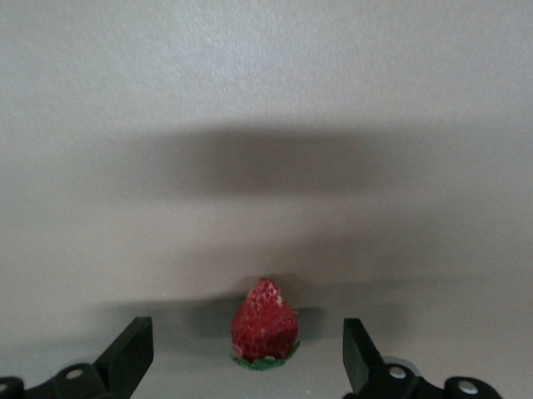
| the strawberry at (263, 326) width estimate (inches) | 1.1 |
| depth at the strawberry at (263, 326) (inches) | 5.2 |
